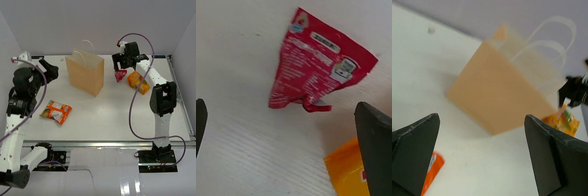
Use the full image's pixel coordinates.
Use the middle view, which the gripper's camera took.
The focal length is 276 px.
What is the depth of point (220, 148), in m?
0.286
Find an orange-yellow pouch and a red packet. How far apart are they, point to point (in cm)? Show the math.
Orange-yellow pouch: at (353, 182), depth ≈ 22.4 cm
Red packet: at (317, 66), depth ≈ 26.1 cm
Offset in the image plane ≈ 10.0 cm
Depth offset = 26.1 − 22.4 = 3.7 cm
Total distance = √(offset in the image plane² + depth offset²) = √(10.0² + 3.7²) = 10.7 cm
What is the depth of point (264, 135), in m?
0.286
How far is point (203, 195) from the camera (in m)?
0.290
